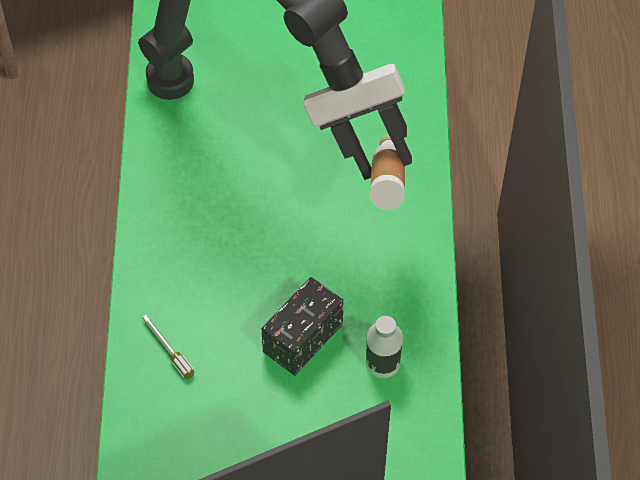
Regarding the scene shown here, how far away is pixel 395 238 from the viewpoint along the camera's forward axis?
261.8 centimetres

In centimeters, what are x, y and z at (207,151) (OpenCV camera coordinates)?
(-18.8, -14.8, 270.6)

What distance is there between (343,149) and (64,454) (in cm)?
116.6

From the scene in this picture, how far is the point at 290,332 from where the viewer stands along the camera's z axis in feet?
8.00

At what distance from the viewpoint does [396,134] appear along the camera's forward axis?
2.35 meters

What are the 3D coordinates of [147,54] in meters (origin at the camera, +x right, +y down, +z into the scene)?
(-0.287, -0.308, 2.686)

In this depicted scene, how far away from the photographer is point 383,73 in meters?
2.31

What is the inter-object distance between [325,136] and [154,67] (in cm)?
31.6

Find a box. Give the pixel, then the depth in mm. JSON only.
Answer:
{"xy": [302, 325], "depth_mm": 2443}

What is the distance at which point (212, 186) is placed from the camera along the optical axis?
2.67 metres

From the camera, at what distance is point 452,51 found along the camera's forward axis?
3.76 meters

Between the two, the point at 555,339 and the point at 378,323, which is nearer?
the point at 378,323

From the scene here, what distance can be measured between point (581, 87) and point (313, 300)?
145.1 cm

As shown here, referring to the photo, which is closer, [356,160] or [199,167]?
[356,160]

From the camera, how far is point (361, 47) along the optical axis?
2.82 m

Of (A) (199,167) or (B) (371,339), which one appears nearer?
(B) (371,339)

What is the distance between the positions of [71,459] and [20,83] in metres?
0.95

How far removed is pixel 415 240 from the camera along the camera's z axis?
2.62m

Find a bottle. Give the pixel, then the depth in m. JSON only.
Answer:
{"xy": [387, 176], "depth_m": 2.329}
